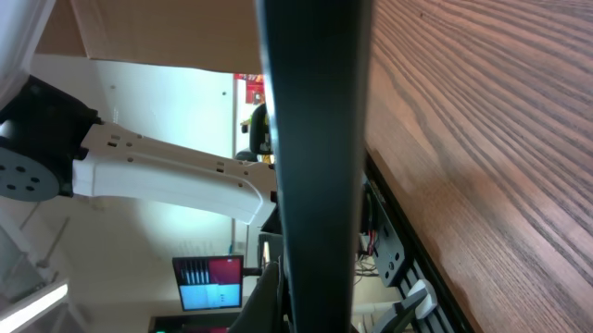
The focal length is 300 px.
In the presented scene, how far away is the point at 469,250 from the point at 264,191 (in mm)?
202

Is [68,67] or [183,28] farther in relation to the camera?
[68,67]

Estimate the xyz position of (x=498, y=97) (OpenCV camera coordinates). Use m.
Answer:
(0.161, -0.054, 0.234)

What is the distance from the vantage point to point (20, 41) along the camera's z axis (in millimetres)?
217

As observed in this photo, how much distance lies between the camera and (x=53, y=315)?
266.2 cm

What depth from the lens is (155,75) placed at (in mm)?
2005

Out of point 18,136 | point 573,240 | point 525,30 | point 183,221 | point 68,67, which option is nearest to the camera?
point 573,240

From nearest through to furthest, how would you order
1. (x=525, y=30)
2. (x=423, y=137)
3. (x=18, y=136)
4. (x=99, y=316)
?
(x=525, y=30) < (x=18, y=136) < (x=423, y=137) < (x=99, y=316)

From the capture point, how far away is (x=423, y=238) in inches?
12.85

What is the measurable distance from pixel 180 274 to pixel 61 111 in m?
1.225

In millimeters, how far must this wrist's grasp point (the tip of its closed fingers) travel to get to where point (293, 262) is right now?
50

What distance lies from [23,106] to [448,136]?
384 mm

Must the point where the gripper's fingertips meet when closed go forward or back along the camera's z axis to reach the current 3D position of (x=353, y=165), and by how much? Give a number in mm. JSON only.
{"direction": "back", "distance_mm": 55}

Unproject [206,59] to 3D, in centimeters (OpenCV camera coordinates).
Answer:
(-21.6, -26.3, 73.9)

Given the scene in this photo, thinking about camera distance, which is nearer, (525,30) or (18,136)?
(525,30)

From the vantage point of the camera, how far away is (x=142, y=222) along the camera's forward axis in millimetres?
2549

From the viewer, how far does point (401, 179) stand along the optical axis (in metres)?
0.371

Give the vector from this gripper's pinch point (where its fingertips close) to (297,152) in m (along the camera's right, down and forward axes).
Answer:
(0.001, -0.037, -0.056)

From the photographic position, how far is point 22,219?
226.0 centimetres

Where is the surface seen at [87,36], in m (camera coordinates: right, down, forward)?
(-0.490, -0.308, 0.707)

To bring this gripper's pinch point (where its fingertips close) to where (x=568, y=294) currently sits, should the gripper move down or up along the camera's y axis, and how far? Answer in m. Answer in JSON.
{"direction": "down", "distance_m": 0.045}

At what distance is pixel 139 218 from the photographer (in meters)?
2.527

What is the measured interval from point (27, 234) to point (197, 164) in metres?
2.892

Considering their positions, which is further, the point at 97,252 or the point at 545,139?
the point at 97,252

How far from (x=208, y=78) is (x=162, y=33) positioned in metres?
1.404

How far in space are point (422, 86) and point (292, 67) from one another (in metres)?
0.338

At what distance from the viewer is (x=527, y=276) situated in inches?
8.21
